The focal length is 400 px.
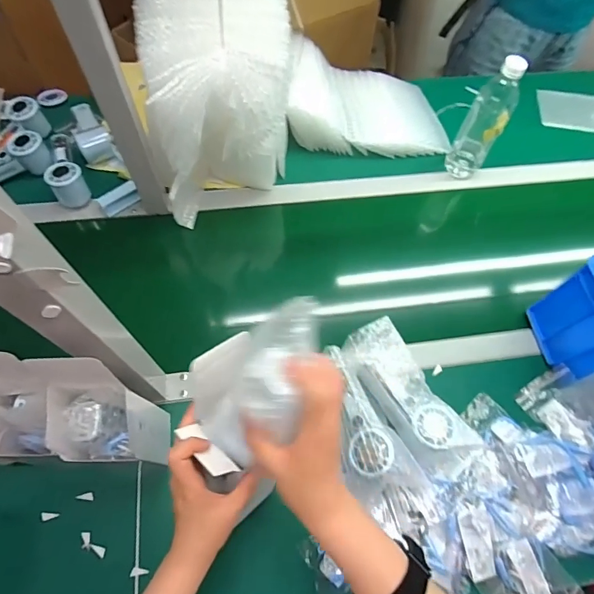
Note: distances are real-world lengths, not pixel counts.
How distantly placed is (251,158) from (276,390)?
0.449 metres

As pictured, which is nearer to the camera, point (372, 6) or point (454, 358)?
point (454, 358)

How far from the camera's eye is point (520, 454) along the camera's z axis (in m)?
0.531

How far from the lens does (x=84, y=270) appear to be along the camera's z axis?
82.5 cm

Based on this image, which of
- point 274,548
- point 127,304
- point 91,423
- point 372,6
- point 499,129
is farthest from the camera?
point 372,6

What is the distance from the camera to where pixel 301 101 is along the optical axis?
0.736 metres

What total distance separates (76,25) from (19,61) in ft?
1.715

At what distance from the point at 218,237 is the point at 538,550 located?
0.774 meters

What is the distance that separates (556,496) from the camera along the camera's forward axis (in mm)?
516

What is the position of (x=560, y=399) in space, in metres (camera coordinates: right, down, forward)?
(0.389, 0.151, 0.587)

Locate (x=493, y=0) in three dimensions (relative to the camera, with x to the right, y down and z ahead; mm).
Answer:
(458, -691, 926)

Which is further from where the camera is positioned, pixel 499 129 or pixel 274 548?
pixel 499 129

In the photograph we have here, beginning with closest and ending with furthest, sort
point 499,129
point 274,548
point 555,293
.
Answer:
point 274,548 < point 555,293 < point 499,129

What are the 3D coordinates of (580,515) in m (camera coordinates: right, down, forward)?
(0.363, 0.280, 0.508)

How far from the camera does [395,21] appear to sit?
5.308ft

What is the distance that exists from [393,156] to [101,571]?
32.16 inches

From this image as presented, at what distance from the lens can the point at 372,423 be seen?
0.510 m

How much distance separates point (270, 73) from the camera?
1.802ft

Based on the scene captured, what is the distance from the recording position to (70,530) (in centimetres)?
50.2

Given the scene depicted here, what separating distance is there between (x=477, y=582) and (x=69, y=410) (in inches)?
20.38

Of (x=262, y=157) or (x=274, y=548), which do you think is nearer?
(x=274, y=548)

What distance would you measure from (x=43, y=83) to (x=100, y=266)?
15.55 inches

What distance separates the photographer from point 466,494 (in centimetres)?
50.9
